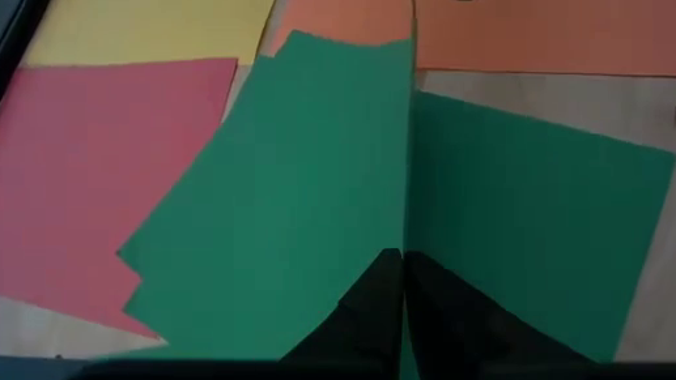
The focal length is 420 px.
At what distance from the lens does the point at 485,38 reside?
0.964 feet

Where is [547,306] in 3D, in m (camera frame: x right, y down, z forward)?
(0.119, 0.066, 0.232)

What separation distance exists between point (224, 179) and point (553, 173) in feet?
0.80

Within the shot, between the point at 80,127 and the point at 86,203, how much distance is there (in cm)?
8.7

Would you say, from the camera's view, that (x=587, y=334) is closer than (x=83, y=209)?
Yes

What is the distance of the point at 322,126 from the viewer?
1.083 feet

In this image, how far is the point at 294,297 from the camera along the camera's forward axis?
0.29 metres

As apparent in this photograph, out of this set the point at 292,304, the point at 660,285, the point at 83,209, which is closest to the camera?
the point at 660,285

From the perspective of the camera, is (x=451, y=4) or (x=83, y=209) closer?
(x=451, y=4)

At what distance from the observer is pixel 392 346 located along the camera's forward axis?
61 mm

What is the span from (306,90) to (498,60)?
0.15 meters

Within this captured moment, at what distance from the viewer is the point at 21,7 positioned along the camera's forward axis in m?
0.51

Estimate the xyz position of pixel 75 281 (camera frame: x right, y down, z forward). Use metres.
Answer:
(-0.222, 0.078, 0.368)

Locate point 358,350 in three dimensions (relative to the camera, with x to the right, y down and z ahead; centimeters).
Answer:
(0.3, 2.2, 5.7)

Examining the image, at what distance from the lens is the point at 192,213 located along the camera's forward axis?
34.7 centimetres

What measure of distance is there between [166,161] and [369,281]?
13.15 inches

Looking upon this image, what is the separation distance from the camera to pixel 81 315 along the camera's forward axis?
35.3cm

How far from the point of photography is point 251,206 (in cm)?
32.9

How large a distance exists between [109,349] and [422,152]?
28.1 centimetres

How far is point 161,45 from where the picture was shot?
42.4cm

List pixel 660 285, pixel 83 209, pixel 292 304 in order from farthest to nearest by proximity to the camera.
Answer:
pixel 83 209 > pixel 292 304 > pixel 660 285

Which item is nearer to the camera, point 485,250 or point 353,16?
point 485,250

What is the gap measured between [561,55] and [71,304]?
422 mm
